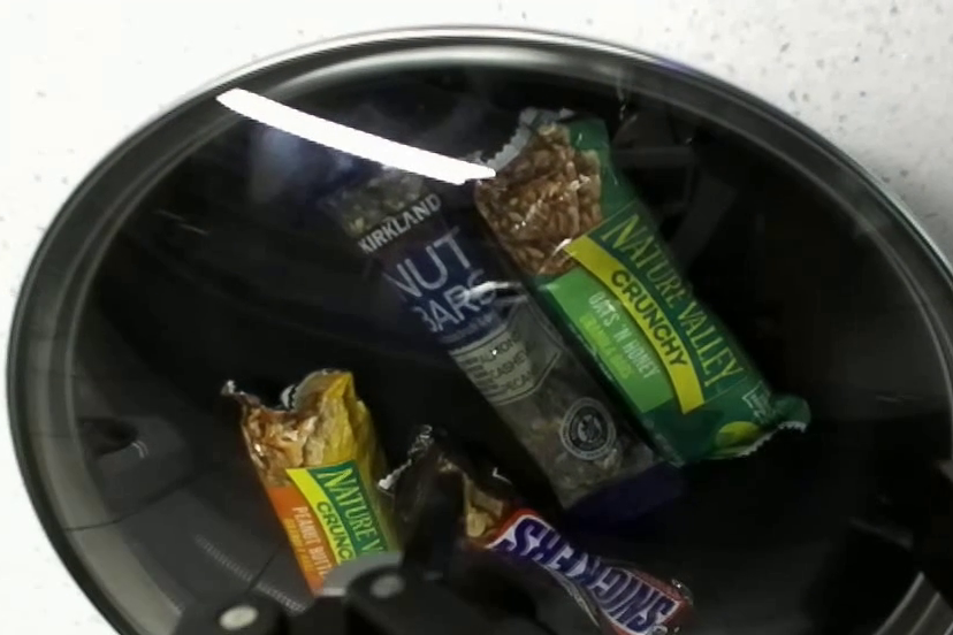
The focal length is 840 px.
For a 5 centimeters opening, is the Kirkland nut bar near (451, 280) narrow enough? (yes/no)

yes

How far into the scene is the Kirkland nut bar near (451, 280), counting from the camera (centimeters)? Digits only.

25.0

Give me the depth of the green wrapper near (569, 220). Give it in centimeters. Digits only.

23.7

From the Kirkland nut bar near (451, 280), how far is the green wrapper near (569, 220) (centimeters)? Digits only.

4.0

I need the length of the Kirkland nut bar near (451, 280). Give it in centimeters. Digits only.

12.5

